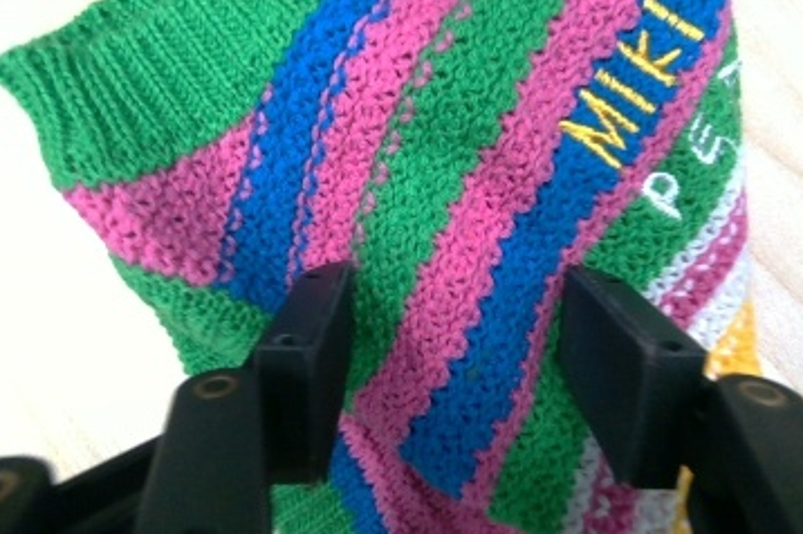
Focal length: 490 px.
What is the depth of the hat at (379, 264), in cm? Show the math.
Real size ~ 12.5 cm
Edge pixels: (113, 264), (750, 264)
Size in pixels = 750 - 113 = 637 px
Depth = focal length * real size / size in pixels = 490 * 12.5 / 637 = 9.6 cm
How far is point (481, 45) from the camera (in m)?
0.10
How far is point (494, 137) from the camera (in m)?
0.10
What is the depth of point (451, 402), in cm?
9.2
